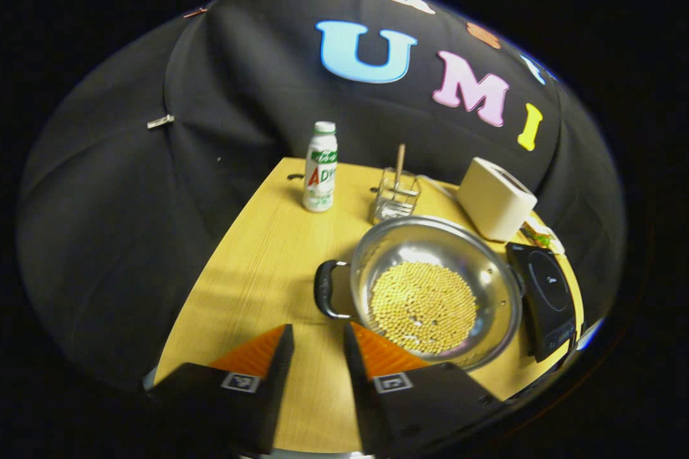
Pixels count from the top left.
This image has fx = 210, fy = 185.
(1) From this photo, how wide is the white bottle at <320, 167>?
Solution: approx. 55mm
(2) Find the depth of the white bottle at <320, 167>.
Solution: approx. 348mm
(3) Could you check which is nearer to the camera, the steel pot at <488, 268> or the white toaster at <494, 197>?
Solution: the steel pot
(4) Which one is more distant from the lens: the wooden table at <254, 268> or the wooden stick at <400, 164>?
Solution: the wooden stick
